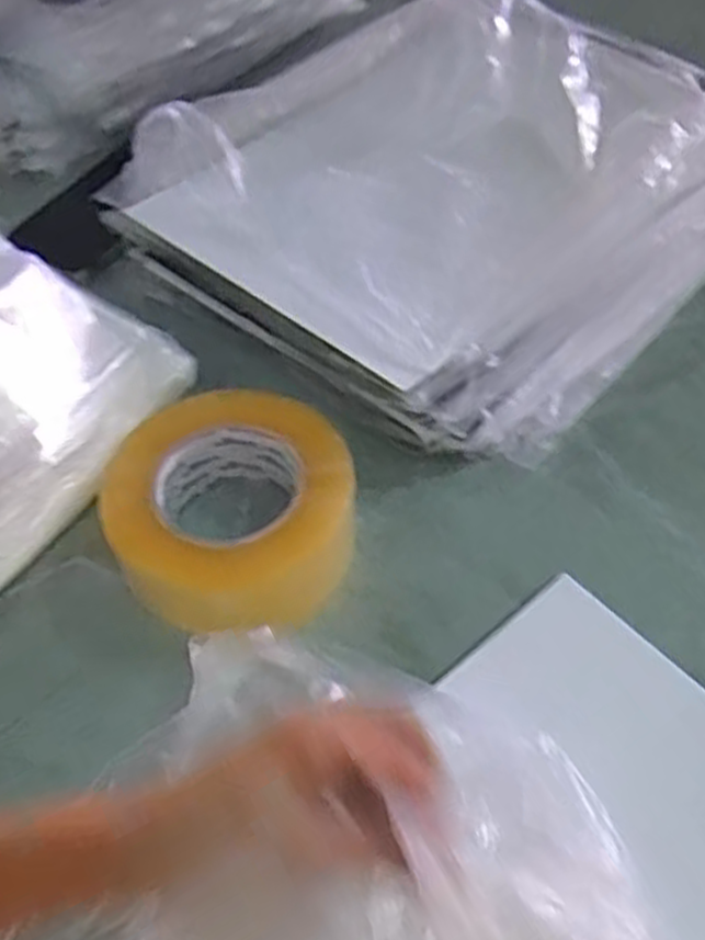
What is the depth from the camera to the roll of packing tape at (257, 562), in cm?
47.9
